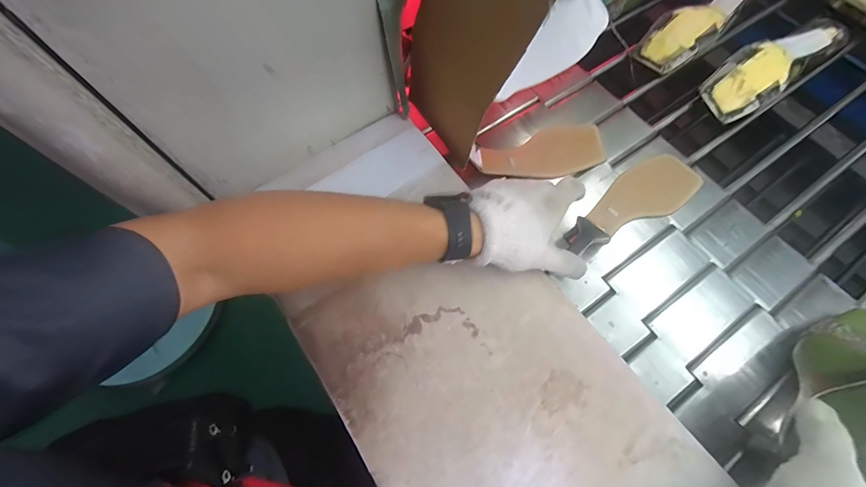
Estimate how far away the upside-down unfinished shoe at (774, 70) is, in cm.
53.9
